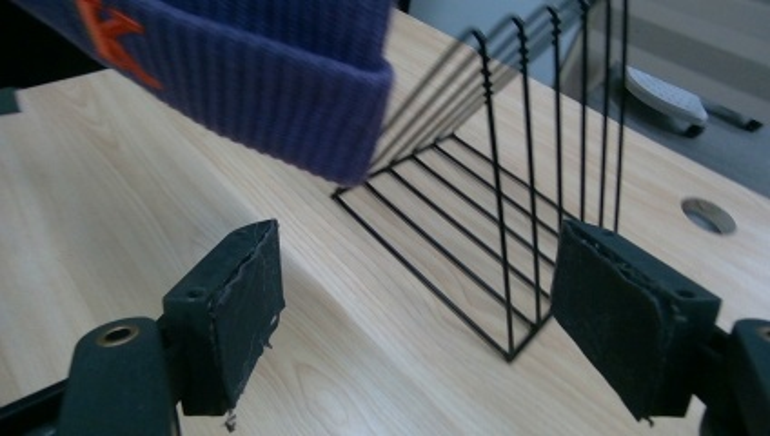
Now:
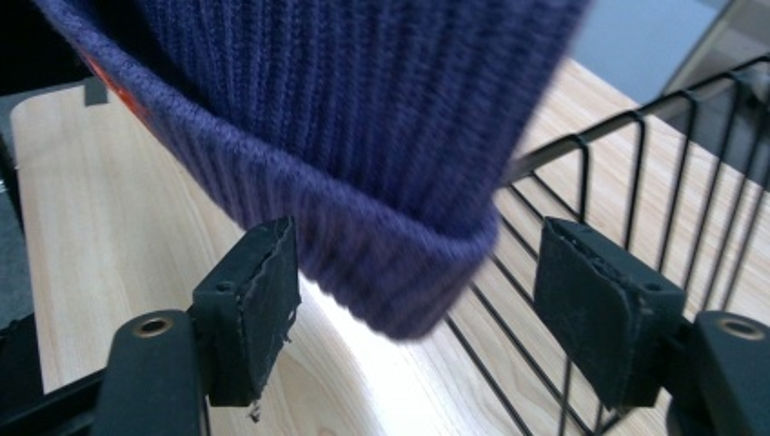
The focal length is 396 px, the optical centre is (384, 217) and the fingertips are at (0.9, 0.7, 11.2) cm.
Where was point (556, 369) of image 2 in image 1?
[498, 282]
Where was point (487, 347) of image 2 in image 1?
[437, 274]
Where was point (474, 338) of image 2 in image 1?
[425, 269]
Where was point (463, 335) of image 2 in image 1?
[416, 268]
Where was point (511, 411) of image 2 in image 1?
[467, 321]
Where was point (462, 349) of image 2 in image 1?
[415, 280]
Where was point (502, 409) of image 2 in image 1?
[458, 321]
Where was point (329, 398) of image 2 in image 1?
[300, 338]
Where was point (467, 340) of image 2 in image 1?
[420, 271]
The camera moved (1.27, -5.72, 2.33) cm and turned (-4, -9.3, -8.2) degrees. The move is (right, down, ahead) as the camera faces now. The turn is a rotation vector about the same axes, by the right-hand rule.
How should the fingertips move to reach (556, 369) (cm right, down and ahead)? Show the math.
Same point in image 1: (498, 282)
Lens distortion: small
With the camera's turn undone = (498, 282) rotated by (4, 9.3, 8.2) degrees = (561, 278)
Disparity in y = 278 - 369 = -91 px
Pixels from centre = 278 - 217 = 61 px
Depth = (focal length * move down - pixels from centre * move ahead) / disparity = (396 * (-5.72) - 61 * 2.33) / (-91) = (-2265.12 - 142.13) / (-91) = -2407.25 / (-91) = 26.5 cm
Right of the camera ~ 11.6 cm
Down from the camera ~ 10.3 cm
From the fingertips = (right, down, depth) - fingertips = (11.6, 10.3, 26.5) - (0.9, 0.7, 11.2) = (10.7, 9.6, 15.3) cm
If I closed now, would that point be between the fingertips? no
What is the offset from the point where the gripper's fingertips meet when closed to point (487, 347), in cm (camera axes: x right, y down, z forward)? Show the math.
Same point in image 1: (437, 274)
Lens distortion: small
With the camera's turn undone = (437, 274) rotated by (4, 9.3, 8.2) degrees = (496, 259)
Disparity in y = 259 - 347 = -88 px
Pixels from centre = 259 - 217 = 42 px
Depth = (focal length * move down - pixels from centre * move ahead) / disparity = (396 * (-5.72) - 42 * 2.33) / (-88) = (-2265.12 - 97.86) / (-88) = -2362.98 / (-88) = 26.9 cm
Right of the camera = (x - centre x) * depth / focal length = (487 - 384) * 26.9 / 396 = 7.0 cm
Down from the camera = (y - centre y) * depth / focal length = (347 - 217) * 26.9 / 396 = 8.8 cm
From the fingertips = (right, down, depth) - fingertips = (7.0, 8.8, 26.9) - (0.9, 0.7, 11.2) = (6.1, 8.1, 15.7) cm
If I closed now, would that point be between the fingertips? no
